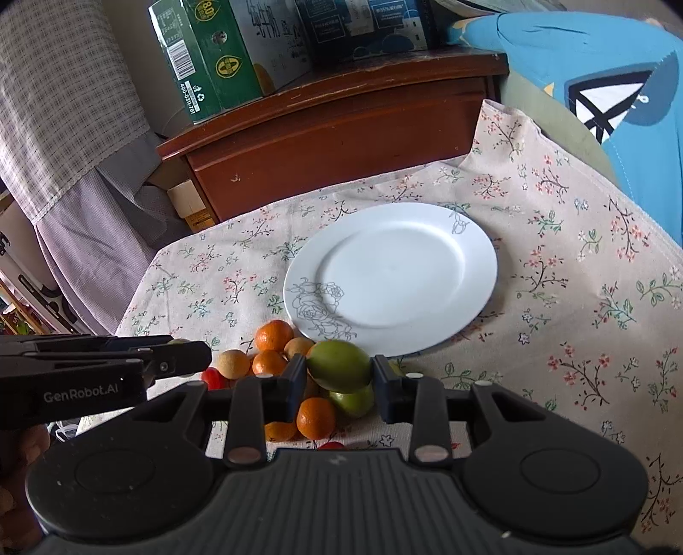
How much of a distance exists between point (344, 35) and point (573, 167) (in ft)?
1.62

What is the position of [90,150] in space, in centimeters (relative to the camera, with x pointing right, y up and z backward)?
(-48.8, 27.1, -44.5)

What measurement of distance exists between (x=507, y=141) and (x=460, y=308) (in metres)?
0.24

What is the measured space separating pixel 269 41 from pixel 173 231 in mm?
447

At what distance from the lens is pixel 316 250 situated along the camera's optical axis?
0.35 m

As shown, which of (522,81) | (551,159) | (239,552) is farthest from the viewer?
(522,81)

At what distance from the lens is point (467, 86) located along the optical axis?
32.9 centimetres

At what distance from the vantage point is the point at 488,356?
0.22m

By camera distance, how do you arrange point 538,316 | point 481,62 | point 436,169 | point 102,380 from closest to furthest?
1. point 102,380
2. point 538,316
3. point 481,62
4. point 436,169

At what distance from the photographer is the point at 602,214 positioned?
198 millimetres

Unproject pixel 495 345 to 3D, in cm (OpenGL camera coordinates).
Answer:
(12.1, -4.4, -21.8)

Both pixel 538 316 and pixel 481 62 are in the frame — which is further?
pixel 481 62

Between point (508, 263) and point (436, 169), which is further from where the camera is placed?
point (436, 169)

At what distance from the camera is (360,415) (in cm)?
20.4

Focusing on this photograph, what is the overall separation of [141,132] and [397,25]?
590 mm

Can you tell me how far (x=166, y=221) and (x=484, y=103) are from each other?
0.63 metres

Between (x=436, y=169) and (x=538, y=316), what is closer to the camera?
(x=538, y=316)

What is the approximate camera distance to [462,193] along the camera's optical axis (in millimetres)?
367

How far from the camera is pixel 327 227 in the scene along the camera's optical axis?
37.0cm

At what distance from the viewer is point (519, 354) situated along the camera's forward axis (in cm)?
20.7

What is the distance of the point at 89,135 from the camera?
1.414 feet

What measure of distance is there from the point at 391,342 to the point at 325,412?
0.07 metres

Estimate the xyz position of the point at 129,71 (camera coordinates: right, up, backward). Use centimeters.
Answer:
(-54.1, 56.2, -54.9)
